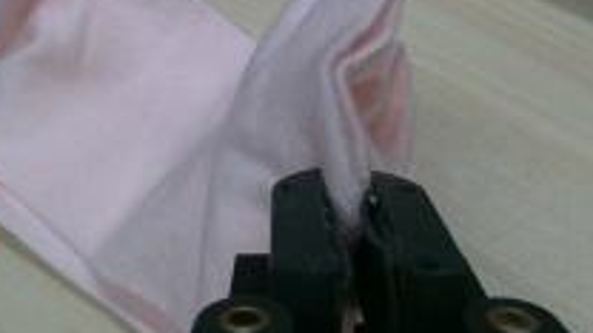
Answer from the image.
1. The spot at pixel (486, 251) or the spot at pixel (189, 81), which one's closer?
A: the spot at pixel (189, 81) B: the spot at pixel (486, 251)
B
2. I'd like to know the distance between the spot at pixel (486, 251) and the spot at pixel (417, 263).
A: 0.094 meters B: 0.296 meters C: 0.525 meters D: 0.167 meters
A
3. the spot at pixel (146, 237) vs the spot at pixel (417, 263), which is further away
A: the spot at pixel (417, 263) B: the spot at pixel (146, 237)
B
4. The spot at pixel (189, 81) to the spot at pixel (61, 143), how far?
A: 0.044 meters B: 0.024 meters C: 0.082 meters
A
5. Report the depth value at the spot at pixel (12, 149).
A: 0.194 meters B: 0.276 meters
A
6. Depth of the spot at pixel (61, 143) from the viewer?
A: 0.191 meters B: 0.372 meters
A
